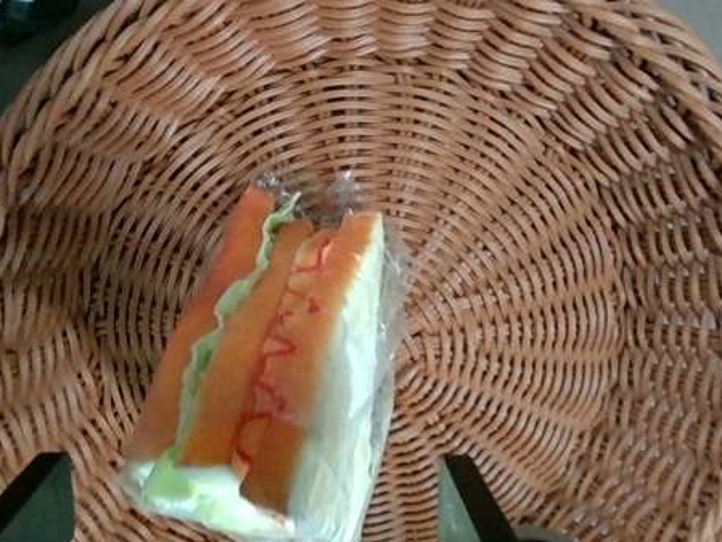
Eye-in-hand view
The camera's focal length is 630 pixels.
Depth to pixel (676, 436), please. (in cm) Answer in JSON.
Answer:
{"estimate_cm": 25.2}
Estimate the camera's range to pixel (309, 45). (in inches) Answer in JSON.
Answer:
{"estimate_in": 8.6}
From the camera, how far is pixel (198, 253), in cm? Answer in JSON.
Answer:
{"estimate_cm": 23.3}
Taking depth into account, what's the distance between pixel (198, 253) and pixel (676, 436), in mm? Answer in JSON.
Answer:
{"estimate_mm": 197}
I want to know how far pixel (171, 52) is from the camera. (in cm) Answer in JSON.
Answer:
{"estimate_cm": 19.4}
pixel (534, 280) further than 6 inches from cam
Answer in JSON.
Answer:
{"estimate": true}
